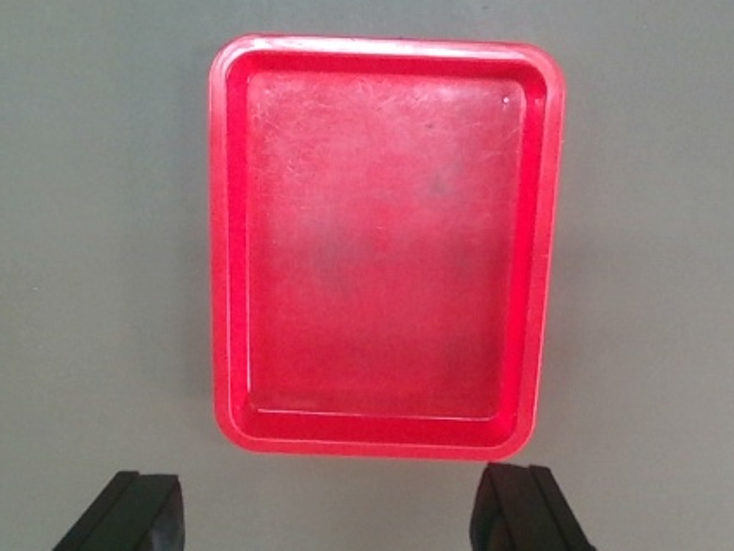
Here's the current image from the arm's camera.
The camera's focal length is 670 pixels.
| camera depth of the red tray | 53.9 cm |
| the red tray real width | 26.4 cm |
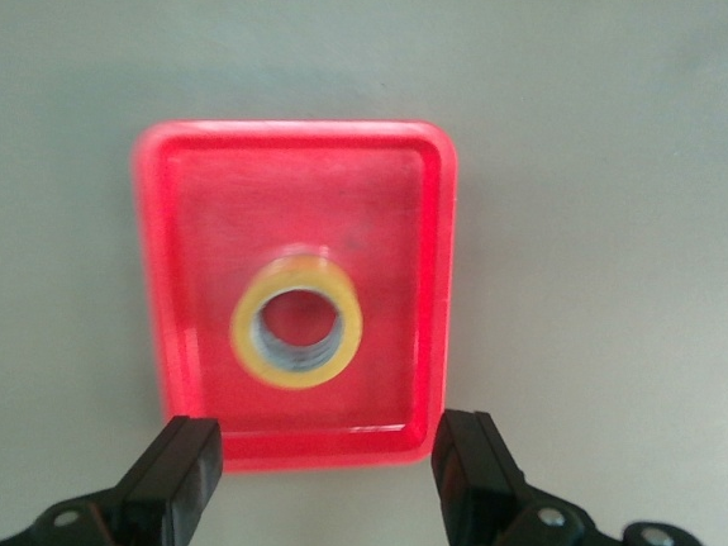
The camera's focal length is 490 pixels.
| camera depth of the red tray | 45.2 cm |
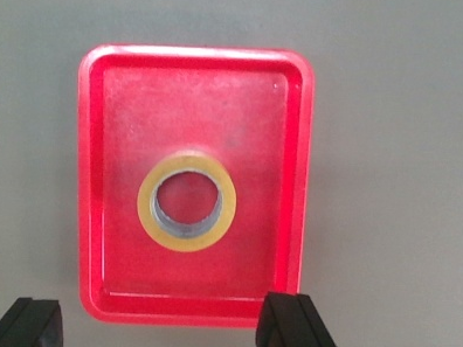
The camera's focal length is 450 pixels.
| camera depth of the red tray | 54.9 cm |
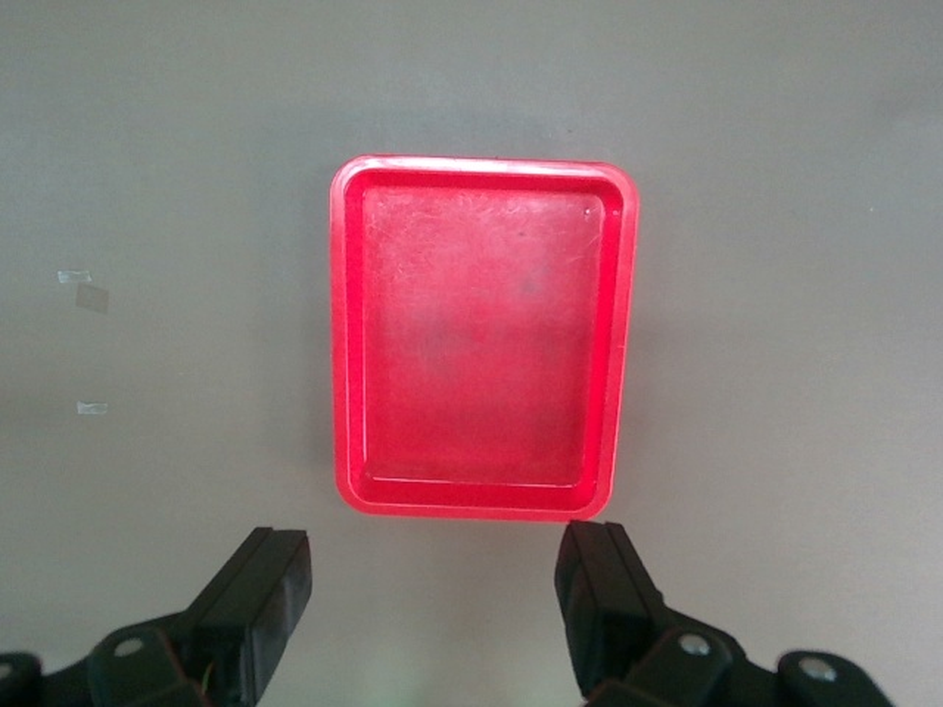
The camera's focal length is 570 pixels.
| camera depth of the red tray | 53.0 cm |
